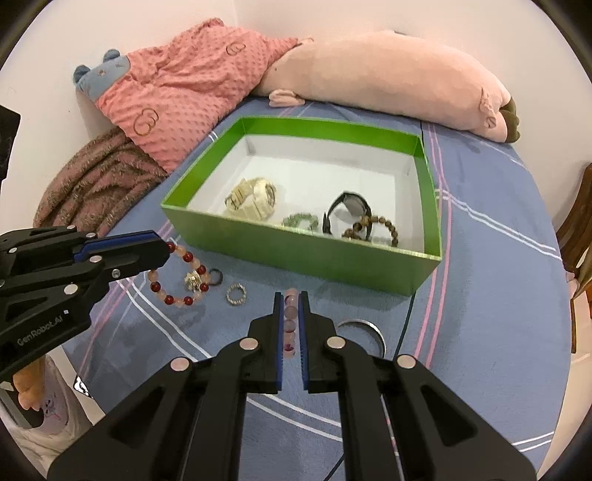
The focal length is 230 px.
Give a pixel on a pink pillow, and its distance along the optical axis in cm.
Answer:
[185,93], 37.5 cm

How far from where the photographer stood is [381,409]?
0.05 meters

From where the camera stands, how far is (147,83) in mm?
324

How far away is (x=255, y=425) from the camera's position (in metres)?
0.15

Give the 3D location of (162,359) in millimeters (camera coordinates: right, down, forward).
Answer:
(-135, 123, 185)

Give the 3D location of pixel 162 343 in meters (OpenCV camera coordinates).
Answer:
(-0.137, 0.109, 0.196)

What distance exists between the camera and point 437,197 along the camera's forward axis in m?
0.27

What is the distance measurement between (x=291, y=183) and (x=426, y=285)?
22.1 cm

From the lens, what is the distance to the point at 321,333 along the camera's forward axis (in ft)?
0.28

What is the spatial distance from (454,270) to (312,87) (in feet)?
1.57

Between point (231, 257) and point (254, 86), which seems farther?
point (254, 86)

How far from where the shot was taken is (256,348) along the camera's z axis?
0.07m

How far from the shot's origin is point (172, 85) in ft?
1.19

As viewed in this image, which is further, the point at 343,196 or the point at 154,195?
the point at 154,195

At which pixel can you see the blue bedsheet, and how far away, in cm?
(481, 296), 18.9 cm

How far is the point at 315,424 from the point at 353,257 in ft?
0.49

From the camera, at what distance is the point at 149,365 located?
18.1 cm

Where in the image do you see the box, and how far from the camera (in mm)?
(296,255), 205 mm

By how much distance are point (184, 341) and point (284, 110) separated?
0.51 metres

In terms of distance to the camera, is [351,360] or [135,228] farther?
[135,228]
